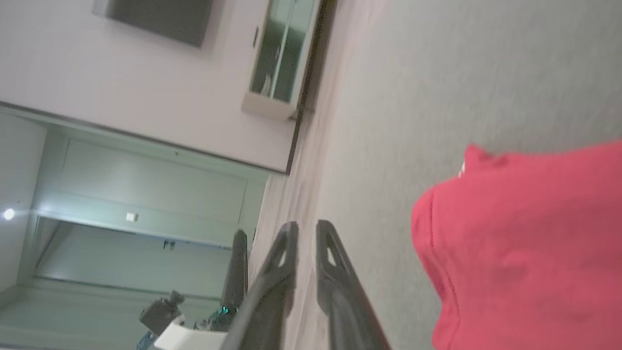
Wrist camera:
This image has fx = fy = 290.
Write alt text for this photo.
A tilted robot gripper view shows red cloth on a grey surface in a pale-walled room.
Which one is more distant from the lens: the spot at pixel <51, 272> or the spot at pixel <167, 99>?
The spot at pixel <51, 272>
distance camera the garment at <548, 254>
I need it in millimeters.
136 millimeters
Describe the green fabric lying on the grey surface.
The fabric on the grey surface is red or pinkish-red, not green.
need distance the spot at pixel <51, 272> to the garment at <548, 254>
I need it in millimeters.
4104 millimeters
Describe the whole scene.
This is a tilted, slightly blurry view of a room, with a piece of red fabric on a grey surface at the right and dark gripper fingers at the bottom. Pale walls, a dark panel that looks like a television and a glass-fronted cabinet are in the background. A doorway or opening at the left leads to a paler area with a bright light.
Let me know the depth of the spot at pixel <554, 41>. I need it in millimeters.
190 millimeters
